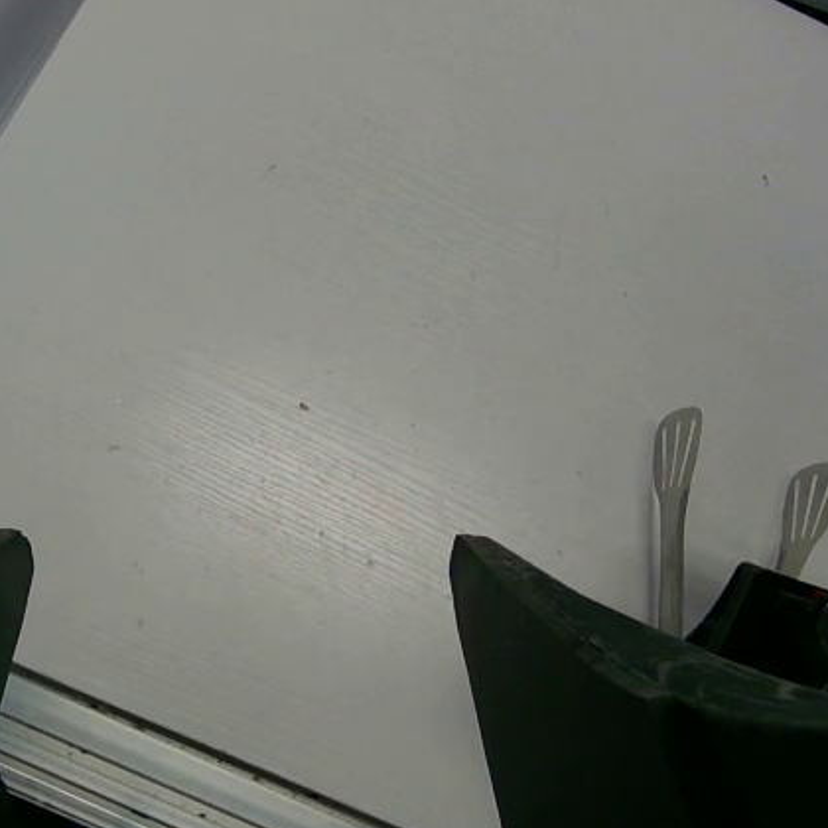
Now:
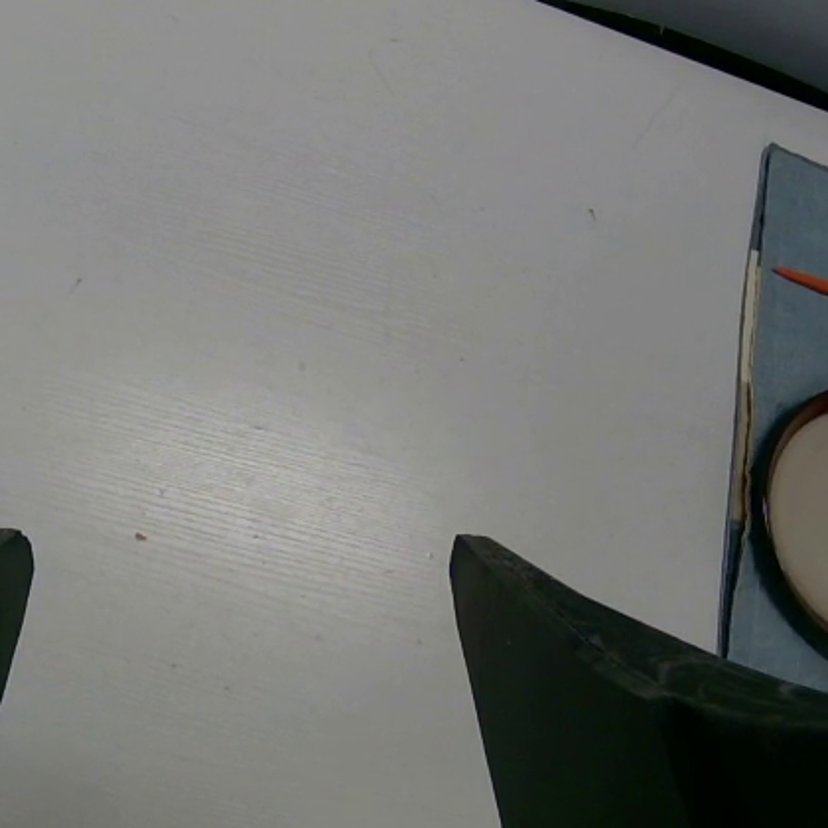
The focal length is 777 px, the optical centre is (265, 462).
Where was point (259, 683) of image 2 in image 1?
[400, 564]
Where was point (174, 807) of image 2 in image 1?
[306, 668]
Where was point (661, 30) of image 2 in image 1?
out of view
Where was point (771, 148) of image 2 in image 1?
out of view
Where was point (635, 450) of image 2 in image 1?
[789, 408]
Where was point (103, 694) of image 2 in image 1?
[250, 549]
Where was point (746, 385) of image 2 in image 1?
out of view
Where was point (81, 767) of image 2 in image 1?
[222, 614]
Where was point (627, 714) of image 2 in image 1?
on the gripper
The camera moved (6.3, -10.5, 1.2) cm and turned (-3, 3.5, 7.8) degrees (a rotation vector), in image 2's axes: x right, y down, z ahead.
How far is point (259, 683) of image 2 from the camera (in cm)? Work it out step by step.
Match in image 1: (400, 564)
Lens distortion: small
Without the rotation = (400, 564) rotated by (3, -3.5, -7.8) degrees = (361, 506)
Shift in y = 506 − 683 = -177 px
Pixels from centre = 506 − 462 = 44 px
Depth = (focal length × move down − pixels from centre × move ahead) ÷ shift = (777 × (-10.5) − 44 × 1.2) ÷ (-177) = (-8158.5 − 52.8) ÷ (-177) = -8211.3 ÷ (-177) = 46.4 cm
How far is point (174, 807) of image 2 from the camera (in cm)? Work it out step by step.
Match in image 1: (306, 668)
Lens distortion: small
Without the rotation = (306, 668) rotated by (3, -3.5, -7.8) degrees = (283, 621)
Shift in y = 621 − 807 = -186 px
Pixels from centre = 621 − 462 = 159 px
Depth = (focal length × move down − pixels from centre × move ahead) ÷ shift = (777 × (-10.5) − 159 × 1.2) ÷ (-186) = (-8158.5 − 190.8) ÷ (-186) = -8349.3 ÷ (-186) = 44.9 cm
